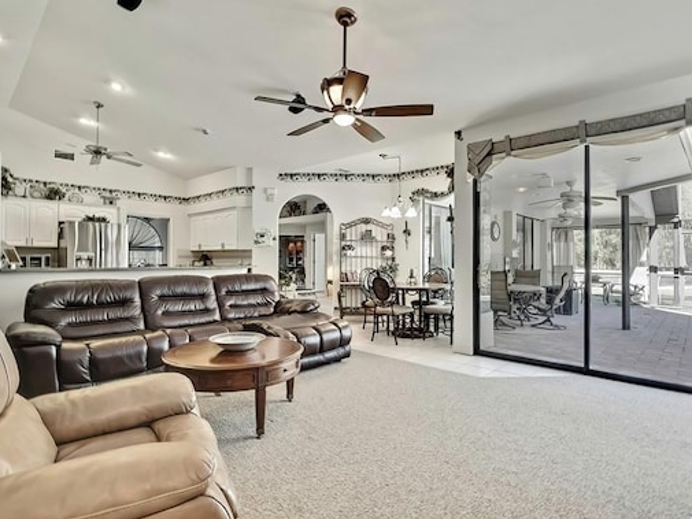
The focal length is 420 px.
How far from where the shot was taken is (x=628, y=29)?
2956 millimetres

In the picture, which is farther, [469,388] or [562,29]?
[469,388]

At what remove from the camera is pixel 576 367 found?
14.2 feet

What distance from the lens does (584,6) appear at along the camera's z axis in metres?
2.75

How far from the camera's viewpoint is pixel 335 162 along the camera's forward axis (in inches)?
293

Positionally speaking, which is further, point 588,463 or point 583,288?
point 583,288

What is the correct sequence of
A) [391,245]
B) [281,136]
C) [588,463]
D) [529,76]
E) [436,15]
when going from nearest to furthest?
[588,463] < [436,15] < [529,76] < [281,136] < [391,245]

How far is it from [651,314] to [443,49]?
166 inches

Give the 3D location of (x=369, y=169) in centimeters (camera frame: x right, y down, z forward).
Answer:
(45, -173, 797)

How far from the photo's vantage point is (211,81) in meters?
4.60

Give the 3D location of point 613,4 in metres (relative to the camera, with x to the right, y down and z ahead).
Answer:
(1.77, -1.69, 2.71)

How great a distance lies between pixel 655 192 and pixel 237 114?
16.4 feet

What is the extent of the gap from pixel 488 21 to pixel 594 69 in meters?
1.21

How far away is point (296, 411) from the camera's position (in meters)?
3.27

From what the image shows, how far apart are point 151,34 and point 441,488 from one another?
426 centimetres

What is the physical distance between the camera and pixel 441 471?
2339 millimetres

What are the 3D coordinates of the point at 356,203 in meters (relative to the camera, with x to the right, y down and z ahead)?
(0.22, -1.11, 8.24)

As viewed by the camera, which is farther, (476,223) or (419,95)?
(476,223)

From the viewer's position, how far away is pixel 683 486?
2.16 m

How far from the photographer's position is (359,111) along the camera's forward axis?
3.19 meters

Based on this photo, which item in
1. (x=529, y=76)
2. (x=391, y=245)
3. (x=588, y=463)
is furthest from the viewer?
(x=391, y=245)

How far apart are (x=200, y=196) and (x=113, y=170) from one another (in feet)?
5.28

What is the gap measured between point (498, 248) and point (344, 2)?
140 inches
